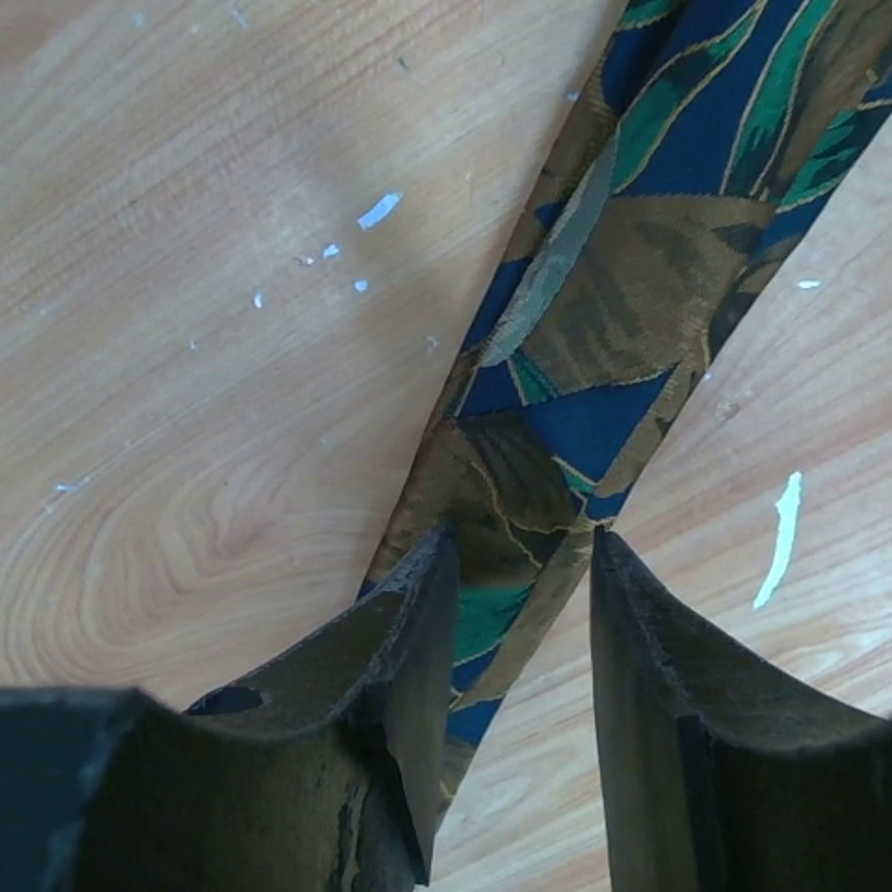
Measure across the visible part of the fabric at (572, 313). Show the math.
True size ~ 4.0 cm
Edges: (498, 265), (689, 389)
Size in pixels = sqrt((689 - 498)**2 + (389 - 265)**2) = 228 px
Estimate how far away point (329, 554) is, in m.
0.16
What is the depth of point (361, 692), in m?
0.08
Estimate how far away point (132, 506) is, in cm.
15.5
